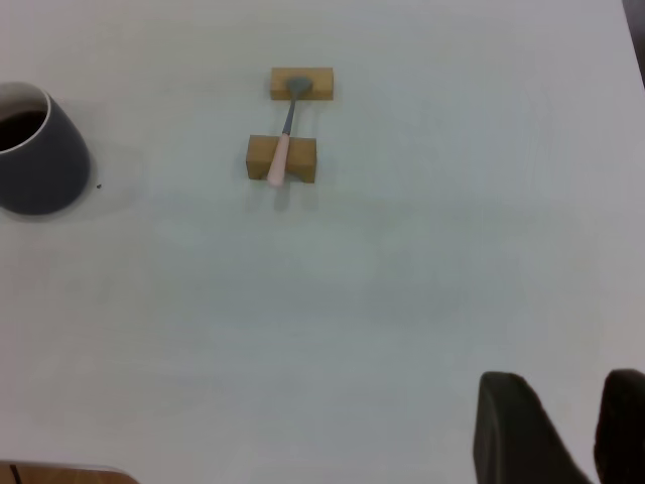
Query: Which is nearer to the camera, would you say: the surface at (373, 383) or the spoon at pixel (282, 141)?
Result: The surface at (373, 383)
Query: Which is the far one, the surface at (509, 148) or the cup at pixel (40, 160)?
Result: The surface at (509, 148)
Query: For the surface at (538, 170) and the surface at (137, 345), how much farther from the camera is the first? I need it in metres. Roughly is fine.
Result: Roughly 0.09 meters
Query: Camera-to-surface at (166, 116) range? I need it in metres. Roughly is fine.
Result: Roughly 0.62 meters
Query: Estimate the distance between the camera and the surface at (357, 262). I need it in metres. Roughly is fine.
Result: Roughly 0.53 meters
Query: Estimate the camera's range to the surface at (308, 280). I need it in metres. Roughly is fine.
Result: Roughly 0.52 meters
